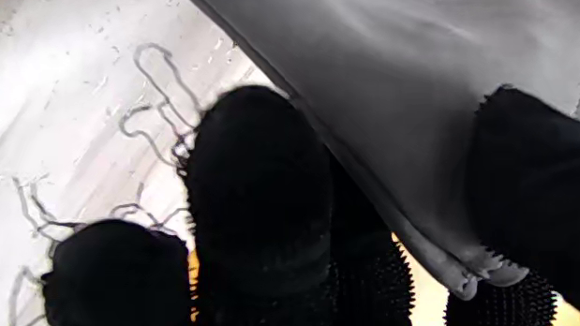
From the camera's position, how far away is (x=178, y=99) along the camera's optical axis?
1.042 ft

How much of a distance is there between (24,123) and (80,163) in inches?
2.19

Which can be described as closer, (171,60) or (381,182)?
(381,182)

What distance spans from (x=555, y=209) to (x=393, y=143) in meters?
0.041

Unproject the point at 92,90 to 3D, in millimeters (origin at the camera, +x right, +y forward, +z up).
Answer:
(-87, 253, 32)

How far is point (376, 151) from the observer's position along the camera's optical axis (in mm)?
106

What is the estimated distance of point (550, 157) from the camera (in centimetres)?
7.4

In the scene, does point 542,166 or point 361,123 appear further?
point 361,123

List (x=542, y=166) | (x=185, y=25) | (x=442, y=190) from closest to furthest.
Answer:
(x=542, y=166)
(x=442, y=190)
(x=185, y=25)

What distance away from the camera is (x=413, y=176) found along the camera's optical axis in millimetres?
104

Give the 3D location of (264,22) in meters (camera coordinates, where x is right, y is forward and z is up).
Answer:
(-0.005, 0.115, 0.030)

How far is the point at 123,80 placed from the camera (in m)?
0.264

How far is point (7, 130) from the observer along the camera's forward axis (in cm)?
23.1

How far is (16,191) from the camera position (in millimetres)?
265

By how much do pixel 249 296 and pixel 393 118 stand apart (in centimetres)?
4.9

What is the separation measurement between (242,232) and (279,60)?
0.168ft

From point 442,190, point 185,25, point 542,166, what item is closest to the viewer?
point 542,166

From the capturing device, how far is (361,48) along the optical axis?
11.1 centimetres

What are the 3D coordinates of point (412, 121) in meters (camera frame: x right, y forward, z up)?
(0.026, 0.106, 0.009)

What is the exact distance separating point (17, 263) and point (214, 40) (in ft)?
0.549

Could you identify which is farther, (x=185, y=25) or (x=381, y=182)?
(x=185, y=25)

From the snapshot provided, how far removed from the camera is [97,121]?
0.273m
